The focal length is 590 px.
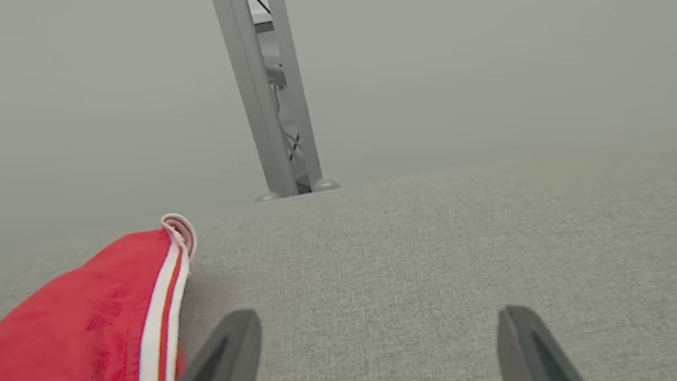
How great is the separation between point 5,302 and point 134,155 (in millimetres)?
387

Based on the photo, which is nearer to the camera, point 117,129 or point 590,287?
point 590,287

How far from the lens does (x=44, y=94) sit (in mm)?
701

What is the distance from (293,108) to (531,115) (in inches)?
11.59

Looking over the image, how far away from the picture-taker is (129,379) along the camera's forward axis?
0.797ft

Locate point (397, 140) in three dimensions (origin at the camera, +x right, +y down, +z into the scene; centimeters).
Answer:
(7.4, -6.2, 75.7)

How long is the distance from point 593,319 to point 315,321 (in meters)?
0.135

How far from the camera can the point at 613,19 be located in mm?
694

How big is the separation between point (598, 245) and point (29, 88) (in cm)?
63.4

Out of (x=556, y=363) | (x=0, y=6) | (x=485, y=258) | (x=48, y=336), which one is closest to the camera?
(x=556, y=363)

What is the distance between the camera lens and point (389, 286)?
31.3 centimetres

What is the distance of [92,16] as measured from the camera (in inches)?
26.37

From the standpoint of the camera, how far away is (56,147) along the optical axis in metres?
0.727

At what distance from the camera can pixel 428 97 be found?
0.733 metres

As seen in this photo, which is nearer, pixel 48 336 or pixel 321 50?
pixel 48 336

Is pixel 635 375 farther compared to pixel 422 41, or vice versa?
pixel 422 41

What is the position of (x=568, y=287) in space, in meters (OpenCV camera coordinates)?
(0.117, 0.049, 0.290)

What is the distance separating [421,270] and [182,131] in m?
0.481

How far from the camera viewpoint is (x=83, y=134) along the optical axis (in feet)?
2.371

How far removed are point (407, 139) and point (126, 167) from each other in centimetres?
34.6

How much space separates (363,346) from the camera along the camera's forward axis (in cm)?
27.1

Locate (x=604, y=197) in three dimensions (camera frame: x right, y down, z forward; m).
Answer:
(0.170, 0.004, 0.371)

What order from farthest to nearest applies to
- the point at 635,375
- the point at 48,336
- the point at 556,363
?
the point at 48,336
the point at 635,375
the point at 556,363
